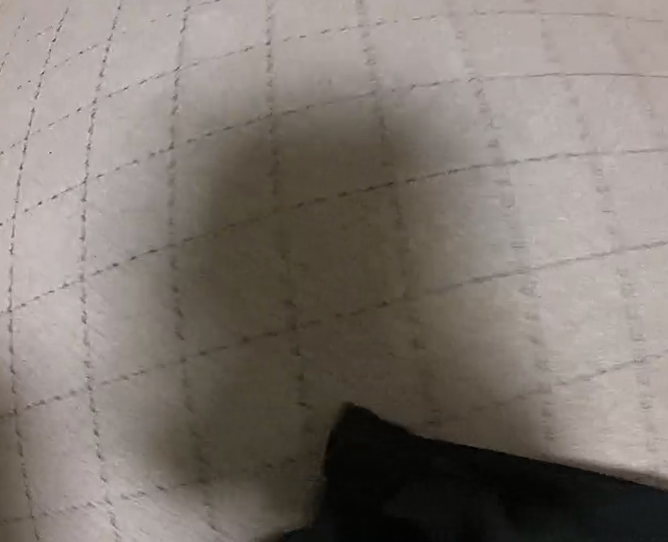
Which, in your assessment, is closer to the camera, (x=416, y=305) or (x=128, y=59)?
(x=416, y=305)

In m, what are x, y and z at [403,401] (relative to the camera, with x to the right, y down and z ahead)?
(0.018, 0.033, 0.116)

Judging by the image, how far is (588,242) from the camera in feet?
0.408

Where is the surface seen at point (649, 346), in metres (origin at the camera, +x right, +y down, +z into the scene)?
(0.092, 0.018, 0.114)

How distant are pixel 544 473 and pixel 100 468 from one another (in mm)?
127

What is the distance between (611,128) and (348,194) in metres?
0.092

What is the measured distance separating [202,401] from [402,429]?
5.4cm

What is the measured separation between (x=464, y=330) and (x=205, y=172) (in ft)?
0.295

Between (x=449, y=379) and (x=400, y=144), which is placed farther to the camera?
(x=400, y=144)

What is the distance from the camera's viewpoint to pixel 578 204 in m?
0.128

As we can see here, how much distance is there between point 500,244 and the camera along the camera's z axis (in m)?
0.126

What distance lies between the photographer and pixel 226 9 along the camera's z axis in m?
0.162

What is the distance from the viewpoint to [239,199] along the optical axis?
0.136 metres

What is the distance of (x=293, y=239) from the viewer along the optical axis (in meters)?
0.131

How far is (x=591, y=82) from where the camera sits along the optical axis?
0.141 m

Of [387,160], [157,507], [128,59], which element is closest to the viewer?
[157,507]

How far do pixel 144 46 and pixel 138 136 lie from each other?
46 mm

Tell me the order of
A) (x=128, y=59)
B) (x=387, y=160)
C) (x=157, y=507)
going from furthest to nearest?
(x=128, y=59) > (x=387, y=160) > (x=157, y=507)

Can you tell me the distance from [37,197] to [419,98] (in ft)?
0.444

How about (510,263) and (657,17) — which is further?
(657,17)

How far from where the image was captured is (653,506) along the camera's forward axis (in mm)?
99

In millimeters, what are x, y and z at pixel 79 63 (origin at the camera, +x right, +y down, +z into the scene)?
(-108, -92, 164)

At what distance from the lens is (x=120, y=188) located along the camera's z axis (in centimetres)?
14.2
